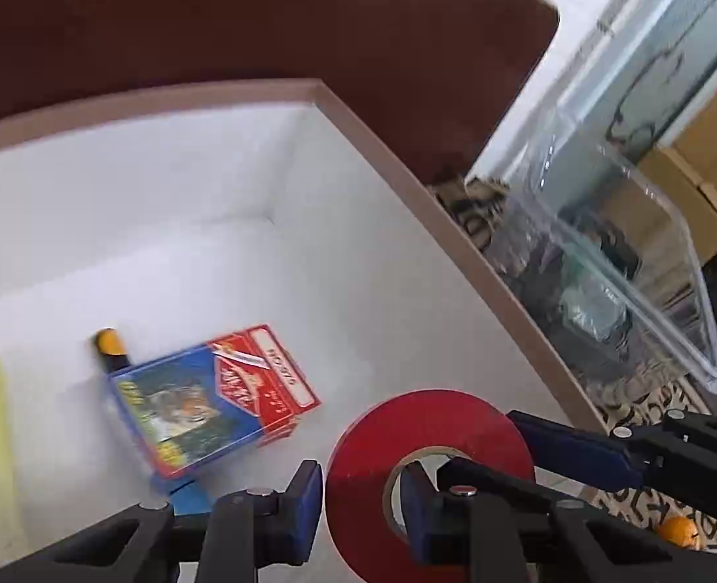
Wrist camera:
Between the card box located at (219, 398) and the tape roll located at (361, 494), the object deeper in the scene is the card box.
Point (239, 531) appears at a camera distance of 8 centimetres.
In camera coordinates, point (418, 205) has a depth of 24 centimetres.
